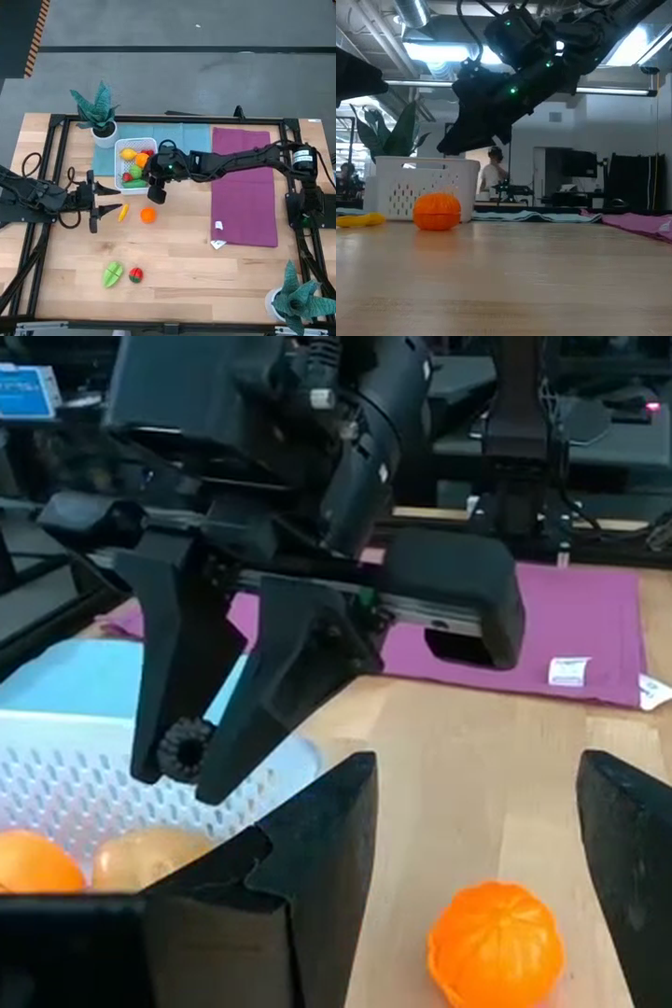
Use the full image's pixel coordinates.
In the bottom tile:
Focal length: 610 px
Wrist-cam up/down from the tool axis toward the loose orange at column 499, row 940: down
the loose orange at column 499, row 940 camera range: 0.229 m
the loose orange at column 499, row 940 left or right of hand: right
